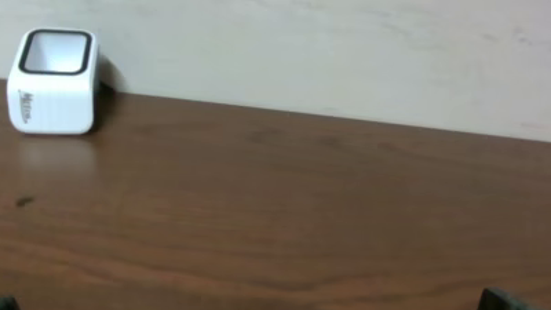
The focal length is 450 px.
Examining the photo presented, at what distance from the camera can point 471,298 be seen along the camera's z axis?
1.148 feet

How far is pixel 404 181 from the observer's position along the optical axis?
0.491 meters

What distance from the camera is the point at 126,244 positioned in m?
0.343

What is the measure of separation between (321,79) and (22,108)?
0.349 meters

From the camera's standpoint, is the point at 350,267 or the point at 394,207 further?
the point at 394,207

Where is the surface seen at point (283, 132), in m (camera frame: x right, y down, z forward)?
(0.008, -0.027, 0.551)

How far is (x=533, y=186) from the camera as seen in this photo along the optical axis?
1.700 feet

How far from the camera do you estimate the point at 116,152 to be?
1.508 feet

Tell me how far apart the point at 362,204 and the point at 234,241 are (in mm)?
141

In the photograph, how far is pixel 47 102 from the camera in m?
0.446

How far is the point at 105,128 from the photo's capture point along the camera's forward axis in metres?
0.501

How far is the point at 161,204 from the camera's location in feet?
1.293

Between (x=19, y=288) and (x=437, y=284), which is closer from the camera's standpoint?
(x=19, y=288)

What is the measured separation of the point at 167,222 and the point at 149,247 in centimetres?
3.3

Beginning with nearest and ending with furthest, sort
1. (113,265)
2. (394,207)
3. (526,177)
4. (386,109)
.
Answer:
(113,265)
(394,207)
(526,177)
(386,109)

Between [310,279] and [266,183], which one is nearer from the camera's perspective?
[310,279]

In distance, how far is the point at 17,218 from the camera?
0.350 metres

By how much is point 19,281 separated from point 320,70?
411 mm

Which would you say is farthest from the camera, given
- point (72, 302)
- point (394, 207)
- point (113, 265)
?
point (394, 207)

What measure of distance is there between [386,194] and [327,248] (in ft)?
0.378

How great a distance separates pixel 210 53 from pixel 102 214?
10.62 inches

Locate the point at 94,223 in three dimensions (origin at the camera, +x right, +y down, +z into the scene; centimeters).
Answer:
(-15.1, 5.7, 35.9)

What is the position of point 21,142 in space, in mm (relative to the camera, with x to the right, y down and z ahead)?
(-268, -13, 450)
